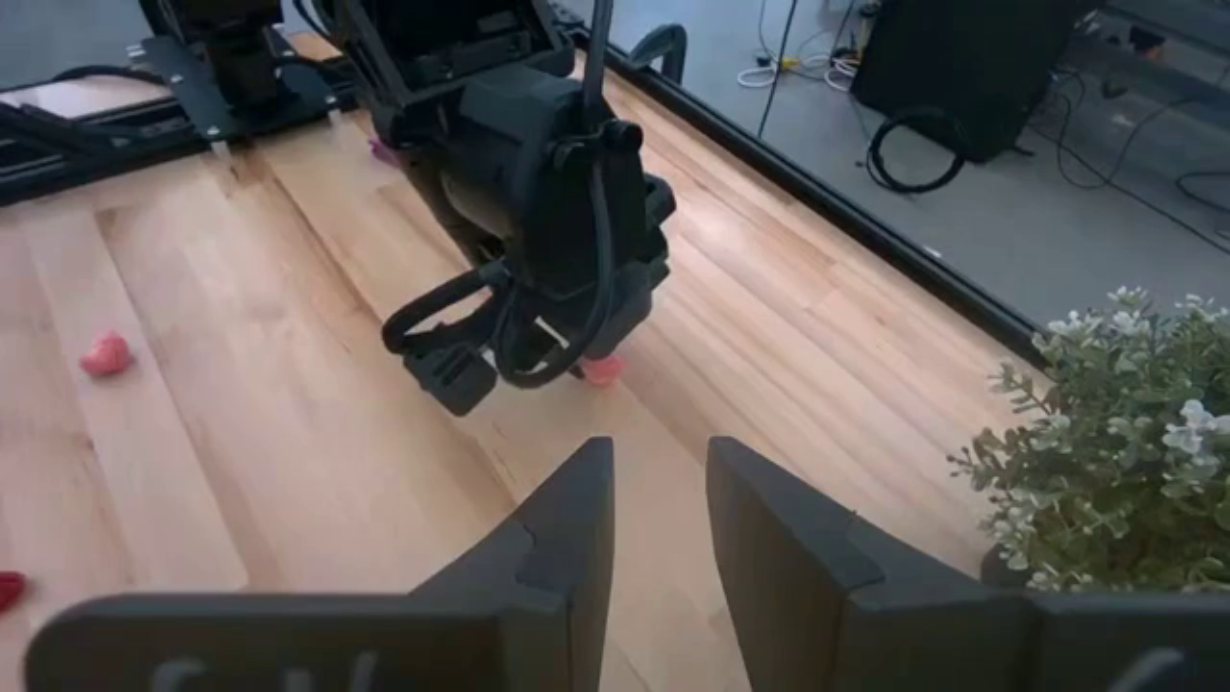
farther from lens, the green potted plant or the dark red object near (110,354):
the dark red object
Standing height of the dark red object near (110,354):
1.6 centimetres
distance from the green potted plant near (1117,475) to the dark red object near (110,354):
55.1 centimetres
